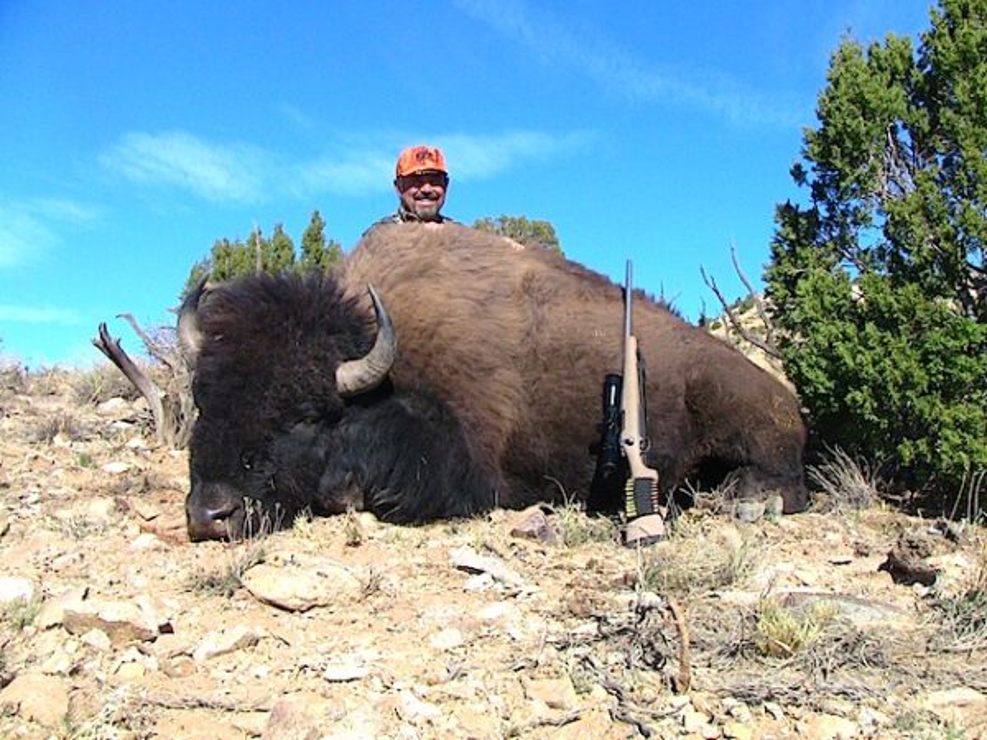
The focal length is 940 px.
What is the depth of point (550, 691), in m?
2.939
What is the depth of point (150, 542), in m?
4.455
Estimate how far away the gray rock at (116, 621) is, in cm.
323.4
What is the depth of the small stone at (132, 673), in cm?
305.1
